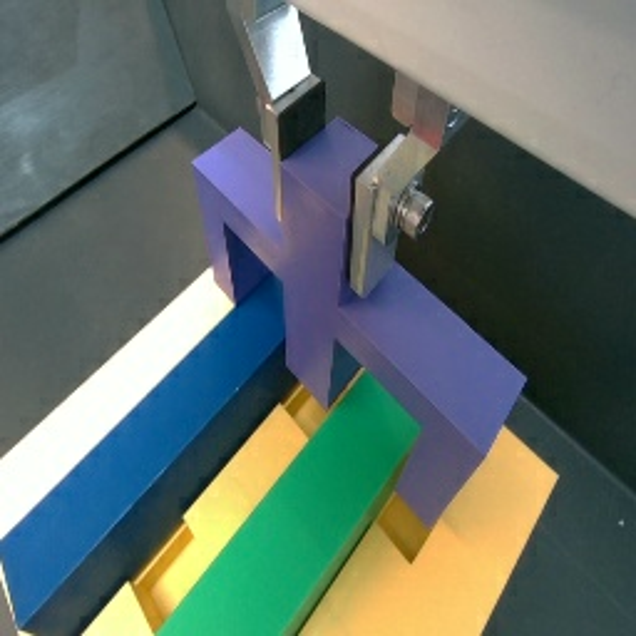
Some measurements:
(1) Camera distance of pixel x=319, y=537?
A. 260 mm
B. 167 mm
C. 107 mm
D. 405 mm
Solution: B.
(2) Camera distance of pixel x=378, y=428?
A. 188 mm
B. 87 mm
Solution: A.
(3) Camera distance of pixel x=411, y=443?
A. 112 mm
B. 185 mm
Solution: B.
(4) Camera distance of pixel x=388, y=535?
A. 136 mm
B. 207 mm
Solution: B.
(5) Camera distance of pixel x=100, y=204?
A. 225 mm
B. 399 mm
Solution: B.
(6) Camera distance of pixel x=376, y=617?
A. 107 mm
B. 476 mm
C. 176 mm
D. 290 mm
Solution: C.
